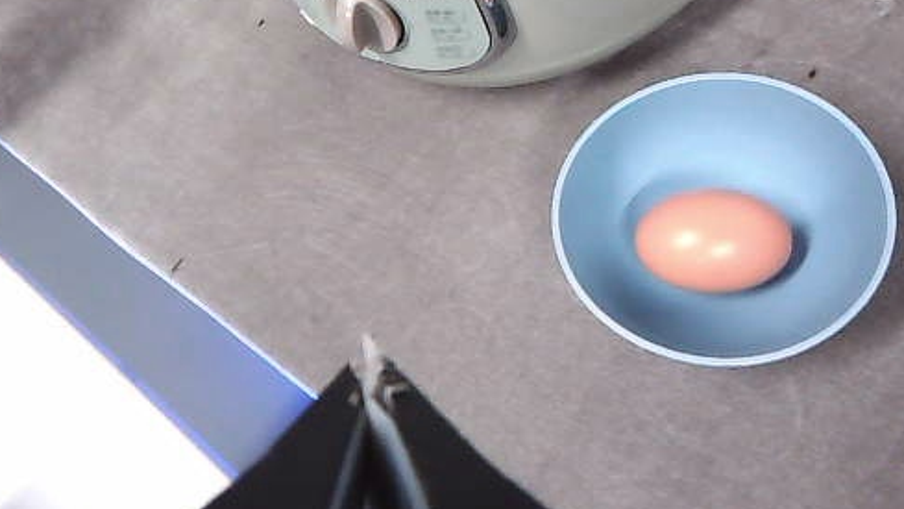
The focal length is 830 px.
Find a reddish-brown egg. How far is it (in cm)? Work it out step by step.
Position in the image: (716, 239)
Opposite edges: (714, 189), (714, 293)
Apparent size = 293 − 189 = 104 px
Real size ≈ 4.2 cm
Distance from the camera = focal length × real size / apparent size = 830 × 4.2 / 104 = 33.5 cm
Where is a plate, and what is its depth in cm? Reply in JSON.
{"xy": [598, 243], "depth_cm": 35.9}
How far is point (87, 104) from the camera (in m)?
0.523
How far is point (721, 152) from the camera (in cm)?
36.2
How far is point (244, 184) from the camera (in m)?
0.462
